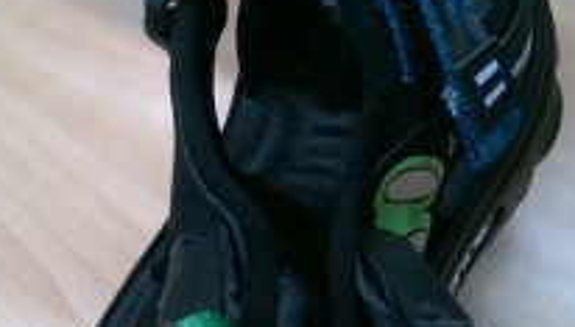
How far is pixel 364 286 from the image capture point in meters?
0.083

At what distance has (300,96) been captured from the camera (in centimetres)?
11.7

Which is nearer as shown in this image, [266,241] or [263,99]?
[266,241]

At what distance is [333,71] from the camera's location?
0.113 metres

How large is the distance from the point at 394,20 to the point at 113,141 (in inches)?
6.62

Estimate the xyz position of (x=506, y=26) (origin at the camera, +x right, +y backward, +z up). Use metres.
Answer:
(0.035, -0.103, 0.022)

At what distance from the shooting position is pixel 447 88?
0.093m

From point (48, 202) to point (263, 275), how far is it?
0.547 feet

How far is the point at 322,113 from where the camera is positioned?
11.2 cm

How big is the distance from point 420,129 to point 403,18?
0.017 meters

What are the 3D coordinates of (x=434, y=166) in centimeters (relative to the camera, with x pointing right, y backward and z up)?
(2.3, -9.9, -0.1)

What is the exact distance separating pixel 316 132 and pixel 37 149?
168mm

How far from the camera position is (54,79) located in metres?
0.259

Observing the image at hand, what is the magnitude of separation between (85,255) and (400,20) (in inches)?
6.25

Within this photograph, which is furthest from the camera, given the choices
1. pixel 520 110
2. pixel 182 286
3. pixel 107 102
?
pixel 107 102

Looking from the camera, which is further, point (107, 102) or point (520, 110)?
point (107, 102)

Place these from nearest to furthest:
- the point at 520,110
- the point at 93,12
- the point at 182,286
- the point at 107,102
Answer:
the point at 182,286, the point at 520,110, the point at 107,102, the point at 93,12

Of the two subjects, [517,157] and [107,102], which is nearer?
[517,157]

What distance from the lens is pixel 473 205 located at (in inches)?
4.26

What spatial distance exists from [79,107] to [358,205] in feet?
0.612

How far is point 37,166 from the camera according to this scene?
0.777ft

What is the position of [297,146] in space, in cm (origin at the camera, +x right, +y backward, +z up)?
(0.2, -11.1, 0.3)

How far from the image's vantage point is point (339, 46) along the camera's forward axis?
111mm
